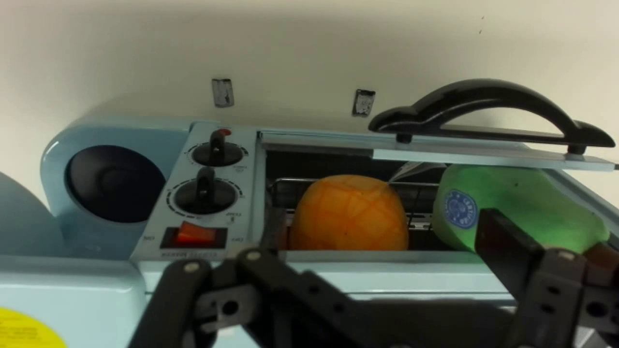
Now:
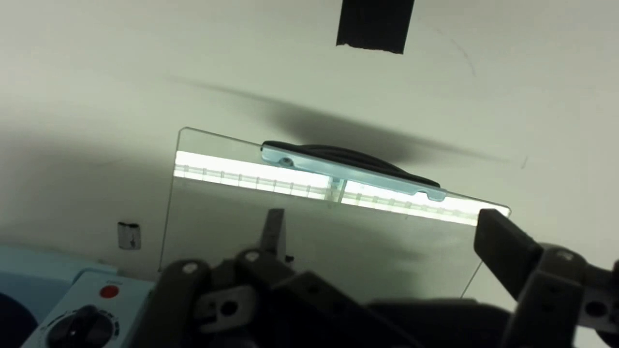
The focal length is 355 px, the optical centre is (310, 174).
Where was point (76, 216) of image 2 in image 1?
[174, 77]
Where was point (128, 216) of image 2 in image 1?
[220, 71]
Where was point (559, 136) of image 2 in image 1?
out of view
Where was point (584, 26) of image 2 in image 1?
out of view
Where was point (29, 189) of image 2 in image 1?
[129, 54]
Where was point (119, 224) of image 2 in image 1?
[213, 81]
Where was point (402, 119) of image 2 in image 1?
out of view
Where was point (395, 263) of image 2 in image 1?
hidden
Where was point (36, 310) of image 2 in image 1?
[160, 164]
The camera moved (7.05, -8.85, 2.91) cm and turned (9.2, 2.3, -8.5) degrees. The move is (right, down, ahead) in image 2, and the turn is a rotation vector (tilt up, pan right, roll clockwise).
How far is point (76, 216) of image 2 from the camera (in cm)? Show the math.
Same point in image 1: (174, 77)
Lens distortion: small
Corrected for the turn = (174, 77) rotated by (-9.2, -2.3, 8.5) degrees = (174, 116)
Shift in y = 116 - 216 = -100 px
Pixels from centre = 116 - 174 = -58 px
Depth = (focal length * move down - pixels from centre * move ahead) / shift = (355 * (-8.85) - (-58) * 2.91) / (-100) = (-3141.75 - (-168.78)) / (-100) = -2972.97 / (-100) = 29.7 cm
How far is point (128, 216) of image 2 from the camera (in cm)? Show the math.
Same point in image 1: (220, 71)
Lens distortion: small
Corrected for the turn = (220, 71) rotated by (-9.2, -2.3, 8.5) degrees = (220, 117)
Shift in y = 117 - 216 = -99 px
Pixels from centre = 117 - 174 = -57 px
Depth = (focal length * move down - pixels from centre * move ahead) / shift = (355 * (-8.85) - (-57) * 2.91) / (-99) = (-3141.75 - (-165.87)) / (-99) = -2975.88 / (-99) = 30.1 cm
